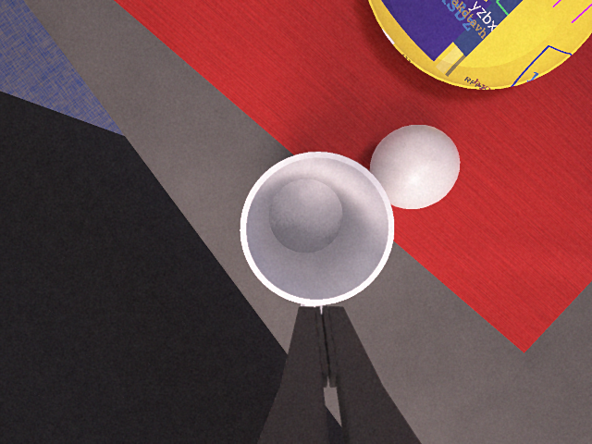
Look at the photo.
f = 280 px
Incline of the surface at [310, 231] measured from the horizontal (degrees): 0
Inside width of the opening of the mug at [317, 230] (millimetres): 67
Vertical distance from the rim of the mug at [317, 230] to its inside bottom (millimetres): 87
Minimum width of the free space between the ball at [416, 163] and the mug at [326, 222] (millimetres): 18
